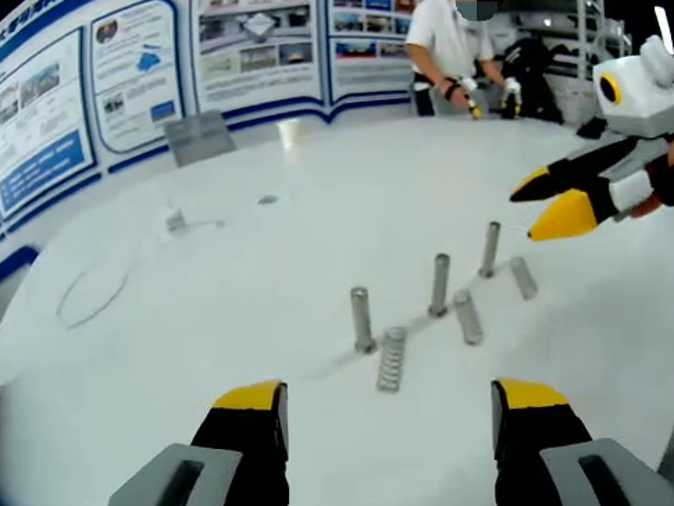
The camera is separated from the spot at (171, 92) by 159cm.
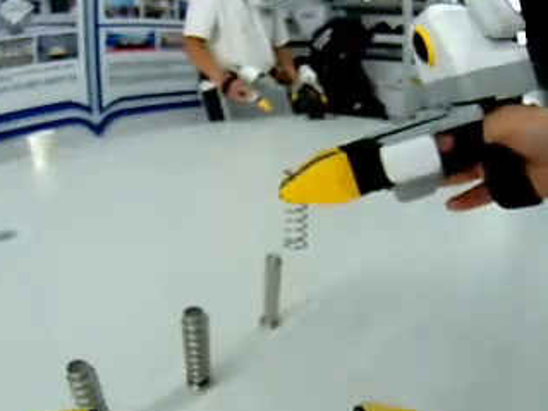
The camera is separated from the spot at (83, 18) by 183cm.
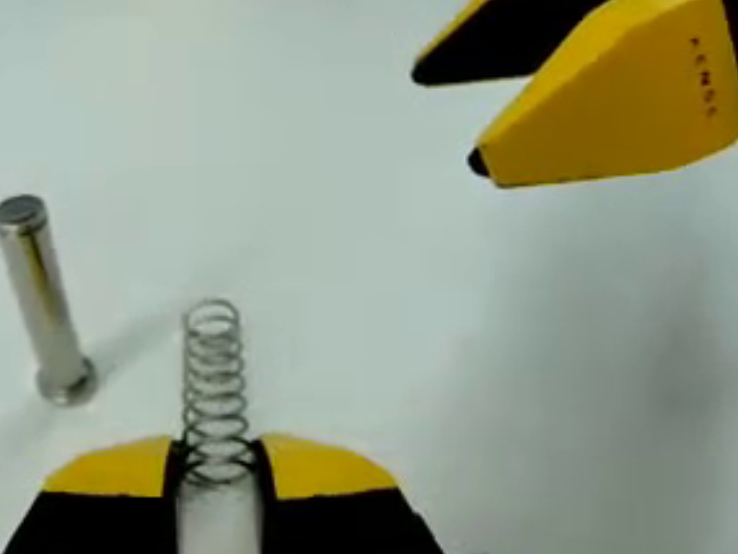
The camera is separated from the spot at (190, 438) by 12cm.
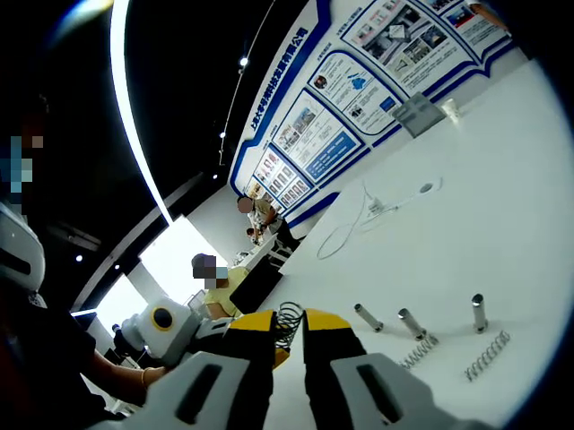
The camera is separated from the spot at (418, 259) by 25cm.
